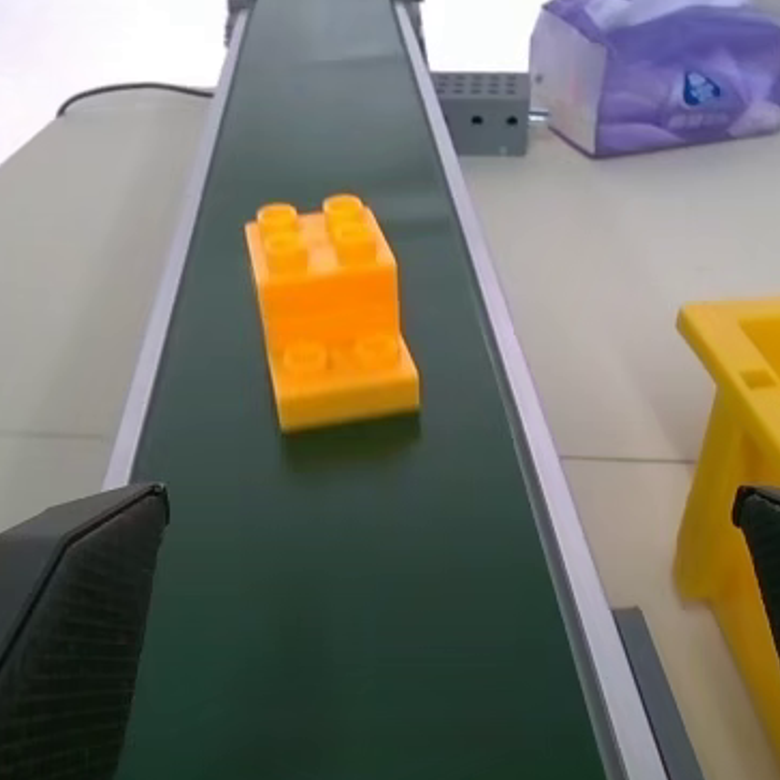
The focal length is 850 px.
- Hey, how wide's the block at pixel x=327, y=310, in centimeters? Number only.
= 3.1
